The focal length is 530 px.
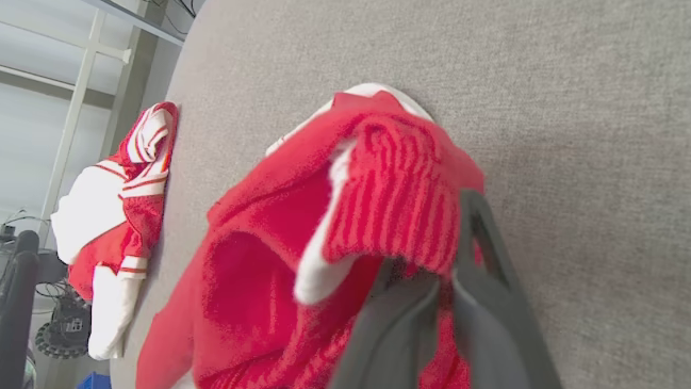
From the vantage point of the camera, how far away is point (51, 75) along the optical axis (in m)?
2.733

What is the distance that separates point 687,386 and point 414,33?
173 millimetres

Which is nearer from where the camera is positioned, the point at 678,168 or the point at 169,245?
the point at 678,168

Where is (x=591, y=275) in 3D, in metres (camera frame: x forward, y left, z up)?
(0.132, -0.065, -0.022)

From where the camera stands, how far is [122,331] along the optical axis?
0.533 meters

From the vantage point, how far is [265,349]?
13.0 centimetres

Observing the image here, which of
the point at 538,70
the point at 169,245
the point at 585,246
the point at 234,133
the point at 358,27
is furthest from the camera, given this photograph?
the point at 169,245

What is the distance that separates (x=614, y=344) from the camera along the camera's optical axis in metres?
0.124

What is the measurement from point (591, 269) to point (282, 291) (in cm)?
8.0

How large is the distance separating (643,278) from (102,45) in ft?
9.749

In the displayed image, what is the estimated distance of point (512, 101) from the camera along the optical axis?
16.9cm

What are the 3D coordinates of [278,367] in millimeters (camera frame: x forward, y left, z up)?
(124, 14, -38)

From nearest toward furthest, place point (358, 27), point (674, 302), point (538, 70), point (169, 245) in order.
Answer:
point (674, 302), point (538, 70), point (358, 27), point (169, 245)

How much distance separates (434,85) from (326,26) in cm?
12.8

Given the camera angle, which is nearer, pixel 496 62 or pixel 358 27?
pixel 496 62

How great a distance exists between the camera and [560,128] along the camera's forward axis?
0.151 metres

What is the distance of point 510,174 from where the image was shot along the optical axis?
0.535 feet

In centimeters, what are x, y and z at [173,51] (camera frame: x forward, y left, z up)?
(251.1, 77.0, 65.0)

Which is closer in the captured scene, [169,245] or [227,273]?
[227,273]

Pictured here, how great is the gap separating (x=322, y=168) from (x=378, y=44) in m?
0.147

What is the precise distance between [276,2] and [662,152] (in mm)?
334

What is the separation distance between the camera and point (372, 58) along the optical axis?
0.832 feet

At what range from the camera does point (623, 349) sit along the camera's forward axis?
121 millimetres
